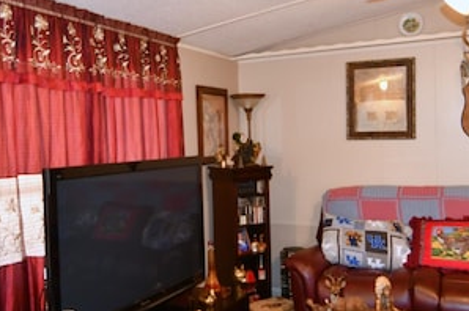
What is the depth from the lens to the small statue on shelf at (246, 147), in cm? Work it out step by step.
Opposite edges: (240, 132), (240, 167)
Actual size parallel to the image plane ≈ 26.7 cm
Apparent size = 167 − 132 = 35 px
Focal length ≈ 550 px
Distance from the camera = focal length × actual size / apparent size = 550 × 26.7 / 35 = 419.6 cm
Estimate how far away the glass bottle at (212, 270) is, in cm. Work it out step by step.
Opposite edges: (208, 242), (217, 293)
Actual size parallel to the image plane ≈ 32.2 cm
Apparent size = √((217 − 208)² + (293 − 242)²) = 52 px
Distance from the camera = focal length × actual size / apparent size = 550 × 32.2 / 52 = 340.6 cm
